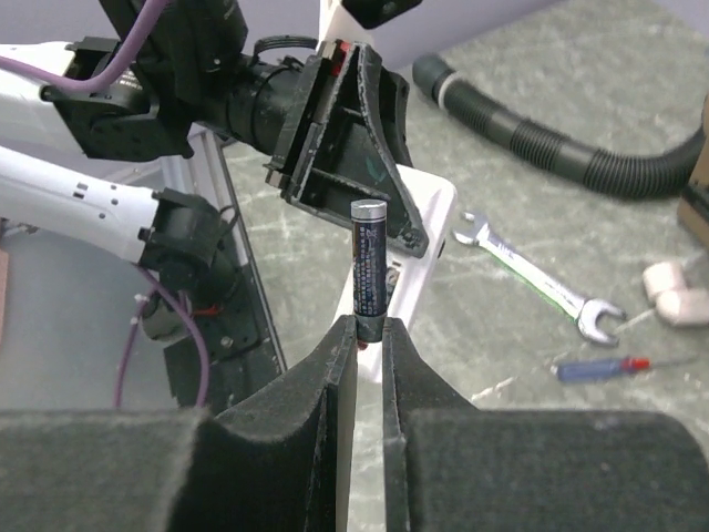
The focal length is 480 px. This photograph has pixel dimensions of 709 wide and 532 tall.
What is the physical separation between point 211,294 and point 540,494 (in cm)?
56.4

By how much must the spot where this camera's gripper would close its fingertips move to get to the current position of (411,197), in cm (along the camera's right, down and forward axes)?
(2.9, -5.8, 13.0)

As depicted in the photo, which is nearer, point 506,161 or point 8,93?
point 8,93

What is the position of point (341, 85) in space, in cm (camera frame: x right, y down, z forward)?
(-0.7, -10.2, 27.3)

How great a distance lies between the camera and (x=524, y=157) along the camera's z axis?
595 millimetres

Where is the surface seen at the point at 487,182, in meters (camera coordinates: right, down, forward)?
(0.171, -0.107, 0.605)

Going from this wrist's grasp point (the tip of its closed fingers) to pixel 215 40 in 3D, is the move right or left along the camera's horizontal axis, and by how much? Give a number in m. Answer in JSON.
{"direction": "left", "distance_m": 0.087}

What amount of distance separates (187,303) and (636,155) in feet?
1.78

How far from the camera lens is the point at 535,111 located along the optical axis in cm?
64.6

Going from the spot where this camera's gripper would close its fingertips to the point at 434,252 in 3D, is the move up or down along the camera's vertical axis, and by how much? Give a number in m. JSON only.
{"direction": "up", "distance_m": 0.026}

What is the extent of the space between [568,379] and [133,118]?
0.43 m

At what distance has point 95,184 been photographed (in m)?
0.48

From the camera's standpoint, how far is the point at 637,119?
23.57 inches

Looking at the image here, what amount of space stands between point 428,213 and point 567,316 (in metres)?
0.29

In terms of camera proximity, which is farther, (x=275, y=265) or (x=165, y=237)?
(x=275, y=265)

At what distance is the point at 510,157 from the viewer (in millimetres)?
616

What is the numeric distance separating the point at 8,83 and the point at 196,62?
0.15 meters

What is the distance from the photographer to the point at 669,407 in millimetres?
426

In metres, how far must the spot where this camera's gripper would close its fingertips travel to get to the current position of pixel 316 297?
0.43

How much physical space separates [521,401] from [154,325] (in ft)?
1.42

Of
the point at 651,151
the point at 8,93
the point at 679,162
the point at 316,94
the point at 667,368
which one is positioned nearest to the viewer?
the point at 316,94

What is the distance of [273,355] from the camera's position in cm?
55.0

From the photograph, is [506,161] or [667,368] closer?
[667,368]

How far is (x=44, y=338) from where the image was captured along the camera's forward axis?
643mm

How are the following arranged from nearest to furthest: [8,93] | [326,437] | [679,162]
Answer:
1. [326,437]
2. [8,93]
3. [679,162]

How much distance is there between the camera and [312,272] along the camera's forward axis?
1.968ft

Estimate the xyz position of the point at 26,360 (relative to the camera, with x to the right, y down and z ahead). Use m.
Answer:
(-0.413, 0.120, 0.632)
